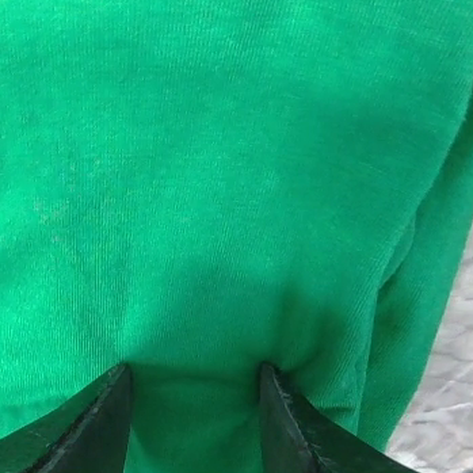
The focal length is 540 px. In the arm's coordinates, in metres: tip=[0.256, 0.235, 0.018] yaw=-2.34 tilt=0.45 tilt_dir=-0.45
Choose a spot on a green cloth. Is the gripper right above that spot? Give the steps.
Green cloth: pixel (33, 191)
Going straight down, the gripper lands at: (192, 380)
Offset right in the image ≈ -0.037 m
Offset up in the image ≈ 0.053 m
Image right, in the arm's axes = (cos(yaw), sin(yaw)) = (cos(-2.34), sin(-2.34)) = (-0.696, -0.718)
Image up, in the arm's axes = (-sin(yaw), cos(yaw)) = (0.718, -0.696)
Move = offset right * image right + offset up * image up = -0.037 * (-0.696, -0.718) + 0.053 * (0.718, -0.696) = (0.064, -0.010) m
Goal = tip + move = (0.256, 0.235) + (0.064, -0.010) = (0.320, 0.225) m
Distance to move = sqrt(0.064^2 + (-0.010)^2) = 0.065 m
Lined up (within 0.02 m)? 0.065 >= 0.02, so no
